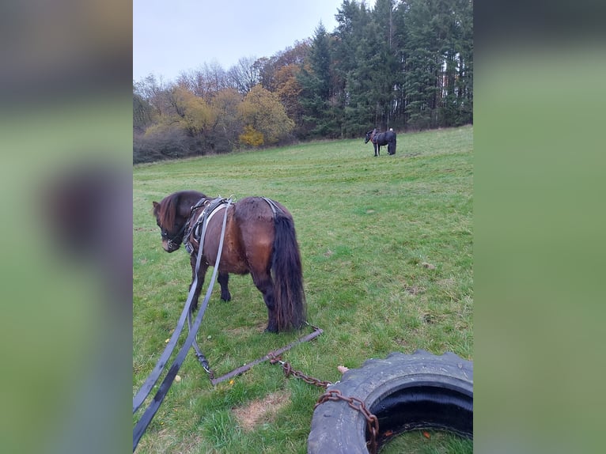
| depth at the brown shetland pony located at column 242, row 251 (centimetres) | 255.5 |
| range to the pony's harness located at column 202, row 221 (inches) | 106.9 |
